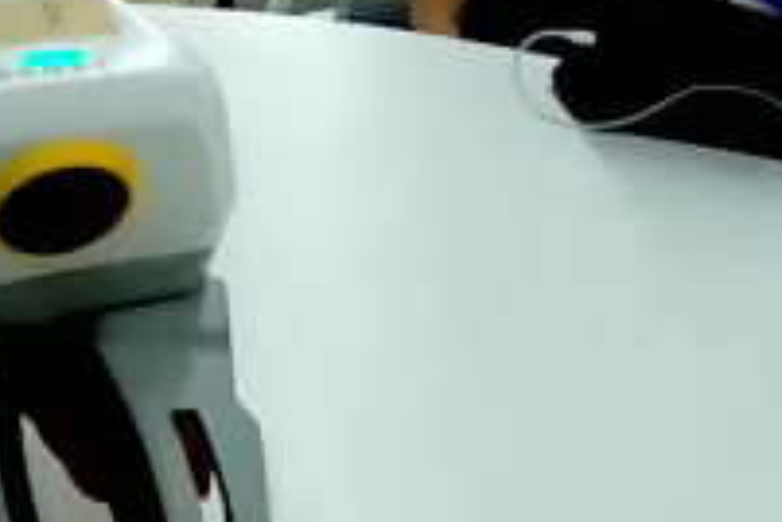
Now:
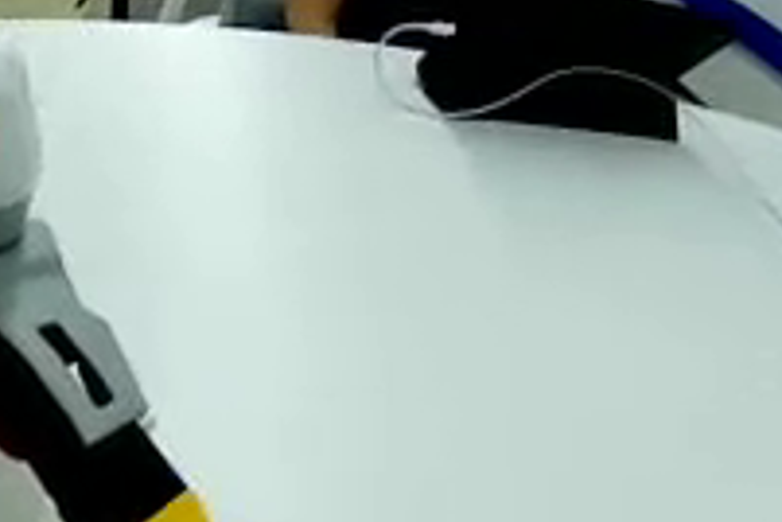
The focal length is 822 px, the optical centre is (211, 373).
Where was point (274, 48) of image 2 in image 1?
[407, 47]
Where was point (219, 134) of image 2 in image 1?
[360, 134]
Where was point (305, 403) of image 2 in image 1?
[462, 423]
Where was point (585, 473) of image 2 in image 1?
[732, 509]
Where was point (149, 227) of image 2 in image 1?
[295, 229]
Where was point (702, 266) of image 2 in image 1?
out of view
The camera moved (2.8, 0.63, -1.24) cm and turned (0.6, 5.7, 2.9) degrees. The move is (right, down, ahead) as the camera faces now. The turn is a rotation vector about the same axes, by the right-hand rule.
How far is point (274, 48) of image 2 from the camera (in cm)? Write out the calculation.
Same point in image 1: (407, 47)
Lens distortion: too large to triangulate
Estimated depth ≈ 60.0 cm
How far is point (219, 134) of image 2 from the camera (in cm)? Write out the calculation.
Same point in image 1: (360, 134)
Lens distortion: too large to triangulate
Estimated depth ≈ 47.7 cm
